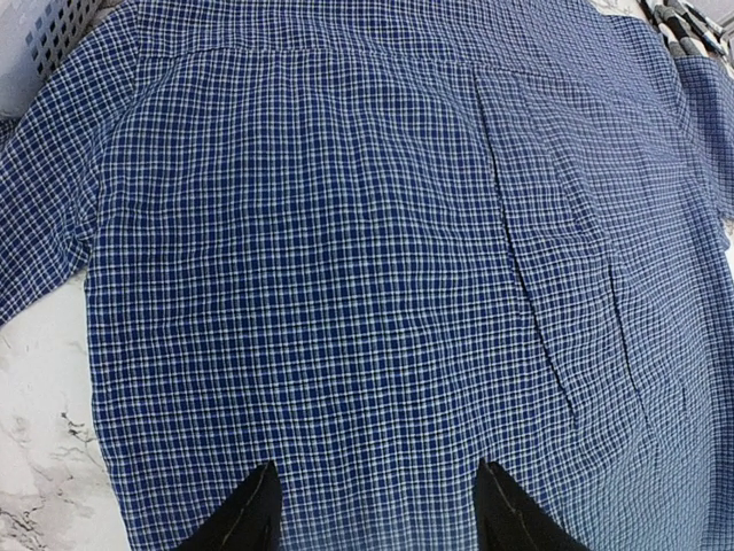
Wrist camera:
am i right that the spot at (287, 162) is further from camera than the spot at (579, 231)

no

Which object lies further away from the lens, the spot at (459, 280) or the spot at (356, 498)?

the spot at (459, 280)

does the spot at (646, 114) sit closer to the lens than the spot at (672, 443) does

no

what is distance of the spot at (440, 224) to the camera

21.1cm

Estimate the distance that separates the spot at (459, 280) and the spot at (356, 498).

12.9cm

